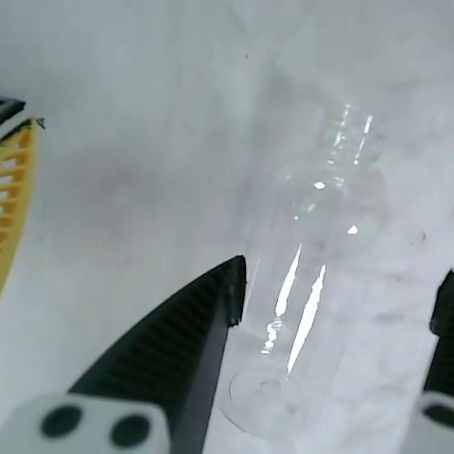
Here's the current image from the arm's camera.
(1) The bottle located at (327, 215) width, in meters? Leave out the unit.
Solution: 0.048
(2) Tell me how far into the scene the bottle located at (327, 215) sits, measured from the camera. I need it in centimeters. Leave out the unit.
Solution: 15.8
